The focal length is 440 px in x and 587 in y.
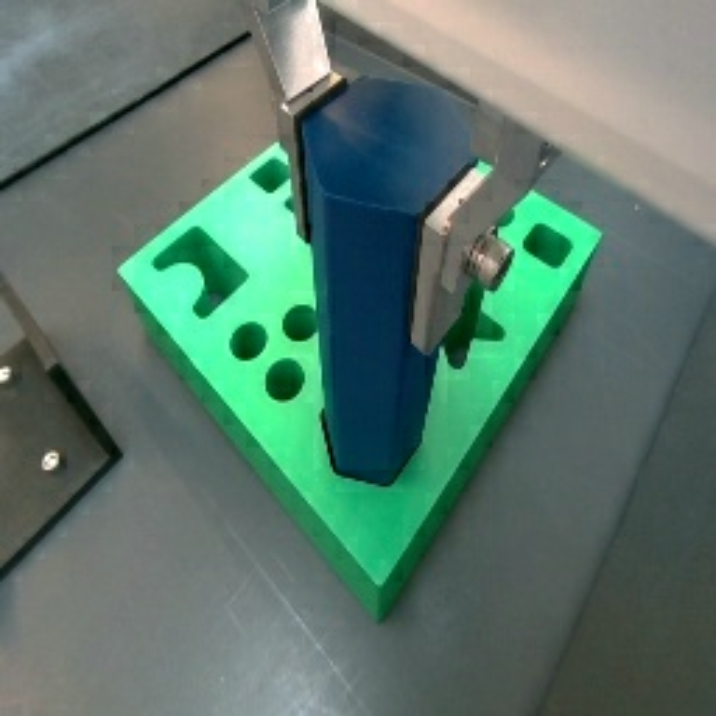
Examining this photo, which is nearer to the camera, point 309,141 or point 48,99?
point 309,141

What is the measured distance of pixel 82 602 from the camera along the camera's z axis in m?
0.246

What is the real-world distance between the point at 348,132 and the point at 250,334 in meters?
0.161

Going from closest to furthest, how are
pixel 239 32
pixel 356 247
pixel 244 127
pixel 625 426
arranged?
1. pixel 356 247
2. pixel 625 426
3. pixel 244 127
4. pixel 239 32

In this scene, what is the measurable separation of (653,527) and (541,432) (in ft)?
0.237

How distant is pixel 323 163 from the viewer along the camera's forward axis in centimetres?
12.9

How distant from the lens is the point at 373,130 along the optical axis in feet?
0.458

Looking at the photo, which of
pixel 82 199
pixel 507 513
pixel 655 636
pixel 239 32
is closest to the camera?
pixel 655 636

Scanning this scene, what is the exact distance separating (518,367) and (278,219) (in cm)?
18.4

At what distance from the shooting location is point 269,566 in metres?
0.252

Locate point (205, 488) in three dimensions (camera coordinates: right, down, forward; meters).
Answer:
(-0.092, 0.062, 0.276)

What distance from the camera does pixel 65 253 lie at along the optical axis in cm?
38.6

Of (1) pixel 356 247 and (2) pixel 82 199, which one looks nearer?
(1) pixel 356 247

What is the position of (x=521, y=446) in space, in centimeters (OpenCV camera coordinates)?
(11.1, 4.3, 28.1)

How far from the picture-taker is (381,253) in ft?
0.420

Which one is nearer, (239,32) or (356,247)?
(356,247)

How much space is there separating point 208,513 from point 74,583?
7.9cm

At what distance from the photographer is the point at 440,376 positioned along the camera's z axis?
9.78 inches

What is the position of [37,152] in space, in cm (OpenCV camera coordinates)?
(-31.9, -15.7, 44.1)

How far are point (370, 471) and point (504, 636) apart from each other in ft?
0.339

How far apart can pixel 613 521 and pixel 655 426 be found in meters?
0.066

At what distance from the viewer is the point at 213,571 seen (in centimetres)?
25.2

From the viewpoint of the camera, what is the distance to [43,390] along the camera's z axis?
31.0cm
